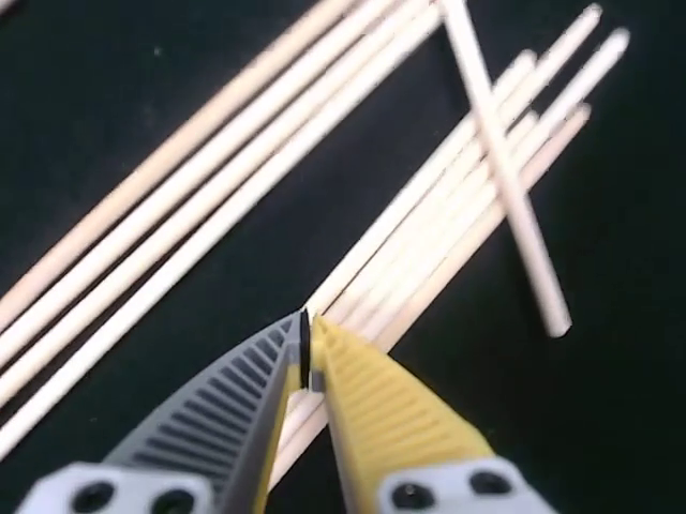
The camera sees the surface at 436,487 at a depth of 7.3 centimetres.
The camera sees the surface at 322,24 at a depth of 13.0 centimetres.
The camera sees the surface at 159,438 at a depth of 8.6 centimetres.
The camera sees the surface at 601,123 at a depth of 14.3 centimetres.
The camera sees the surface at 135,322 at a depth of 13.3 centimetres.
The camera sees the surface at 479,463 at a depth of 7.7 centimetres.
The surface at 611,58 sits 14.0 centimetres from the camera.
